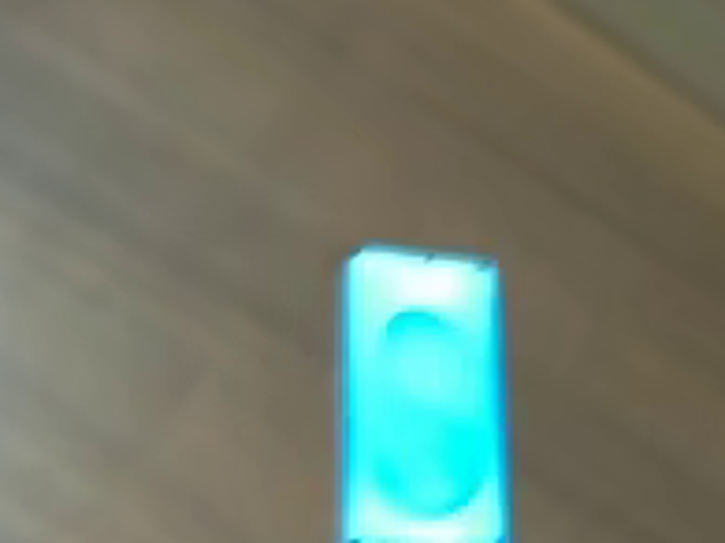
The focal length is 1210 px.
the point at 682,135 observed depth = 25 in
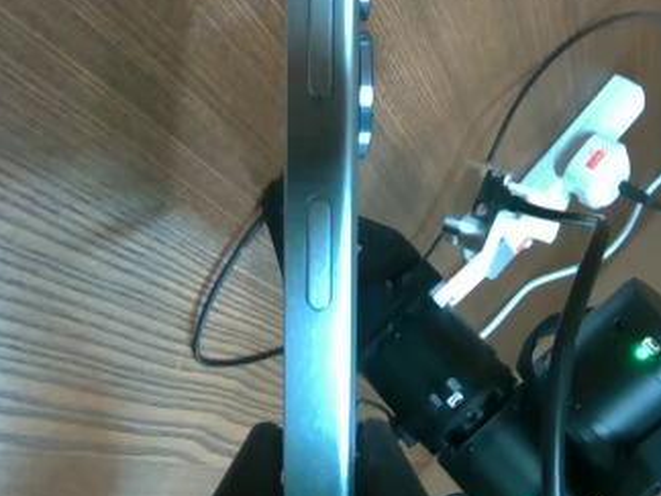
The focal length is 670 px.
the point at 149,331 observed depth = 14 in
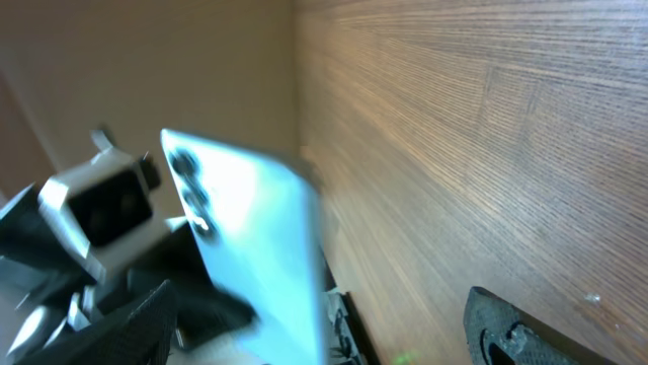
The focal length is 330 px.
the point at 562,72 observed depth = 6 in
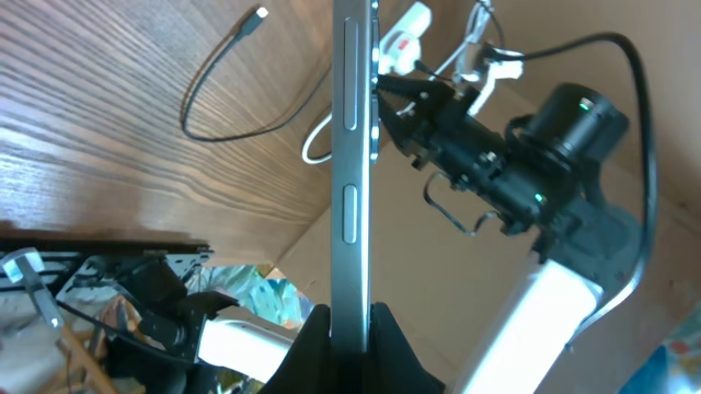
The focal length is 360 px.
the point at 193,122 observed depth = 15 in
